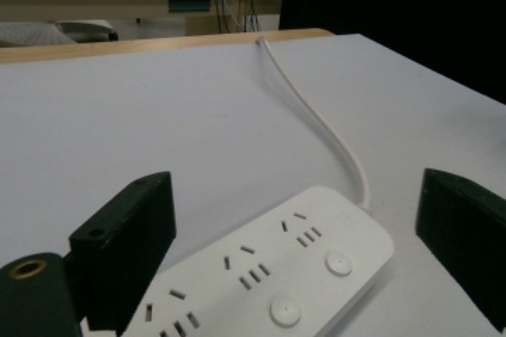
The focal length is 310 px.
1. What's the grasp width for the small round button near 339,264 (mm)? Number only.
14
